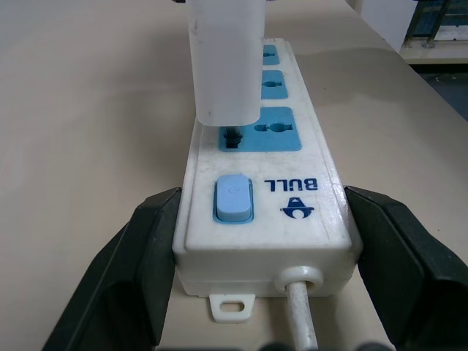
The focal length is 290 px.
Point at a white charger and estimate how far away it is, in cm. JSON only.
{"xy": [225, 63], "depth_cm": 8.3}
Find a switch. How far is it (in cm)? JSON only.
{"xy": [232, 199], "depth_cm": 9.1}
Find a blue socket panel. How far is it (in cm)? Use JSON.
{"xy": [271, 131], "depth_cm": 12.1}
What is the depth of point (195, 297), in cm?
10.2
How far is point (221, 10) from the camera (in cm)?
7.3
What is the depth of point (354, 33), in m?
0.277
